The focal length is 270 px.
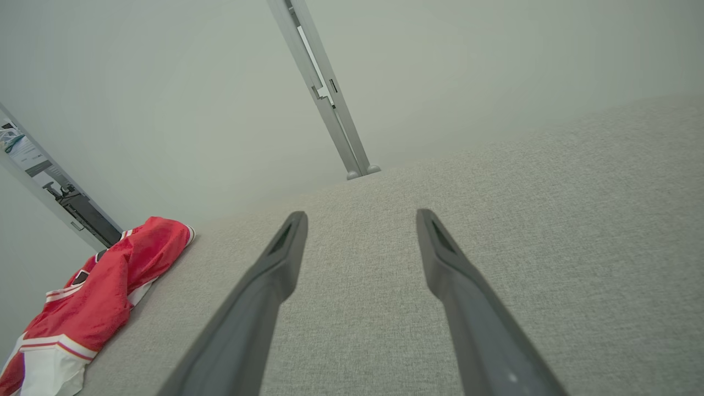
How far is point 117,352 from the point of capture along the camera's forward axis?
0.341m

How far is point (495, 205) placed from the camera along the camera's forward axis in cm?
28.8

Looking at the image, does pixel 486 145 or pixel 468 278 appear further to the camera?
pixel 486 145

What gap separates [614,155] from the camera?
0.284 meters

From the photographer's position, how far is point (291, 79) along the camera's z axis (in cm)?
71.3

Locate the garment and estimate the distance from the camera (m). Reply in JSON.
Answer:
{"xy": [104, 286], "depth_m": 0.383}

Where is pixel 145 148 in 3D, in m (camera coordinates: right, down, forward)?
(-0.683, -0.163, 0.882)

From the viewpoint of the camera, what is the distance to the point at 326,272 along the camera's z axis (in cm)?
30.1

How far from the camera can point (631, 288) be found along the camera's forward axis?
177 mm

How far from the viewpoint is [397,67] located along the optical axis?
2.190 feet

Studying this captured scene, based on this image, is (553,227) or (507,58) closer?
(553,227)

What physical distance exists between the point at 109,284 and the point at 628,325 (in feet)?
1.888

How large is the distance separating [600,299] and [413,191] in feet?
0.734

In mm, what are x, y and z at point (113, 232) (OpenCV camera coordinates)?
(-973, 142, 1076)

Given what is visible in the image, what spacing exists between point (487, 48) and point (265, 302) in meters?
0.743

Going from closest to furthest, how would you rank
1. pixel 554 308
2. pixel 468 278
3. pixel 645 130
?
1. pixel 468 278
2. pixel 554 308
3. pixel 645 130

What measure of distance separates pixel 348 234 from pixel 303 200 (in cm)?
17.7

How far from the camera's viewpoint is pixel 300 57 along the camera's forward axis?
26.82 inches
